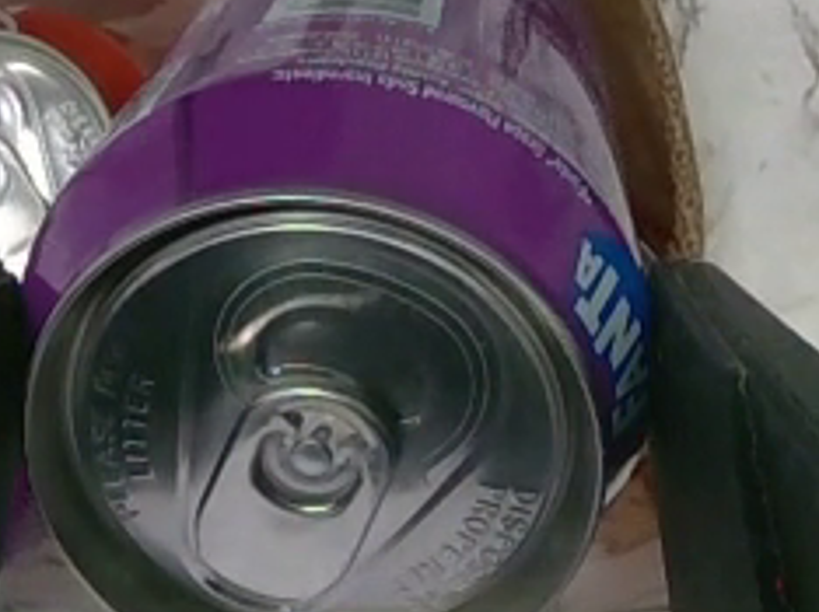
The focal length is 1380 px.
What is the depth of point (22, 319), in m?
0.135
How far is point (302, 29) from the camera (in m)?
0.139
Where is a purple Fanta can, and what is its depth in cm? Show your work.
Position in the image: (341, 295)
Opposite edges: (29, 288), (645, 288)
Span in pixels = 645 − 29 = 616 px
Physical span ≈ 5.8 cm
Depth = focal length × physical span / span in pixels = 1380 × 5.8 / 616 = 13.0 cm
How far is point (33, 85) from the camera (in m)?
0.254
